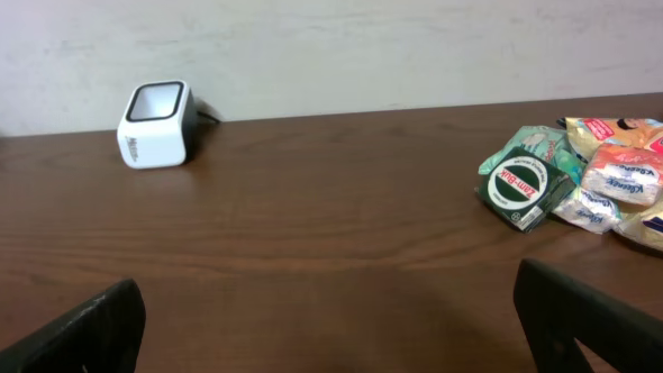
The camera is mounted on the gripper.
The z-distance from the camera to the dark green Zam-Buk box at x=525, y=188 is 336 mm.
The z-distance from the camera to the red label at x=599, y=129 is 368 mm.
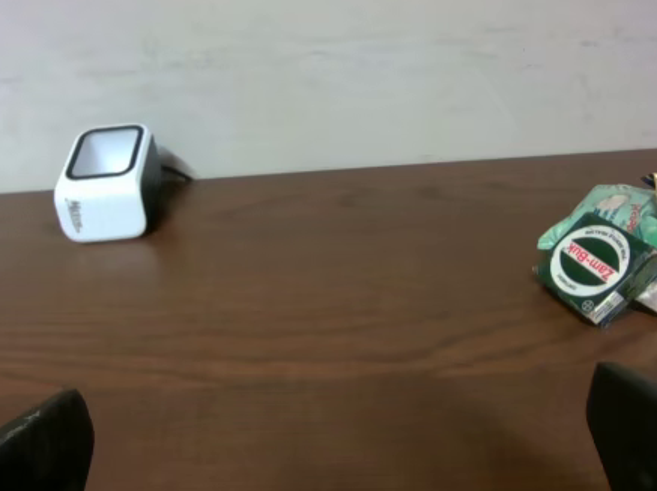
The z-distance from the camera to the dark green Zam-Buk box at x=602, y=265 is 337 mm.
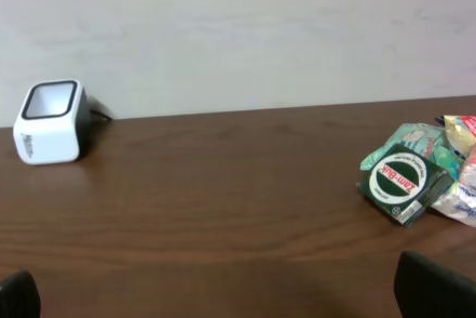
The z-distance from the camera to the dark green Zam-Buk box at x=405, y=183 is 336 mm.
